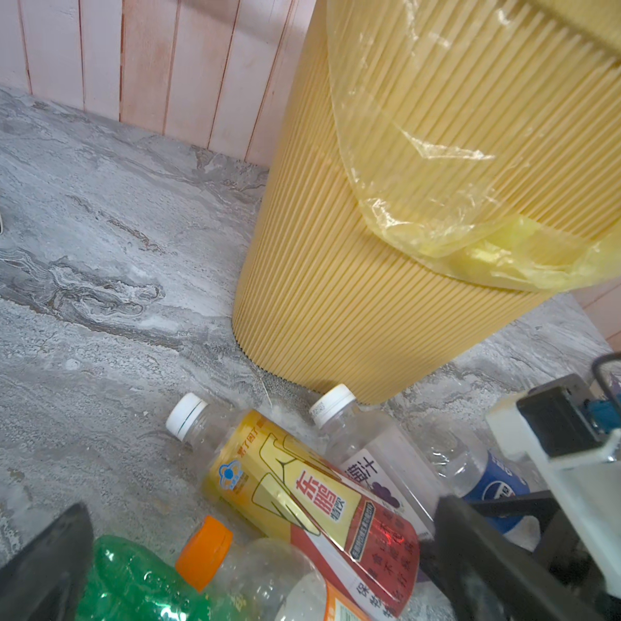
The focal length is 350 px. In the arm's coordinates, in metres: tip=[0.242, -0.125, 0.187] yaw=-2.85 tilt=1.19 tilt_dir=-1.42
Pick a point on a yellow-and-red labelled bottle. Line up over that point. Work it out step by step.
Yellow-and-red labelled bottle: pixel (292, 494)
Where the gripper would land: (189, 575)
Gap right in the image ≈ 0.059 m
Gap up in the image ≈ 0.041 m
Image right, in the arm's axes = (cos(yaw), sin(yaw)) = (cos(-2.85), sin(-2.85)) = (-0.958, -0.287)
Image up, in the arm's axes = (-sin(yaw), cos(yaw)) = (0.287, -0.958)
Move = gap right · image right + gap up · image up = 0.059 · (-0.958, -0.287) + 0.041 · (0.287, -0.958) = (-0.045, -0.056) m
Target = tip + move = (0.242, -0.125) + (-0.045, -0.056) = (0.197, -0.181) m
Length of the move = √((-0.045)² + (-0.056)²) = 0.072 m
Lined up already (within 0.02 m)? 0.072 ≥ 0.02, so no
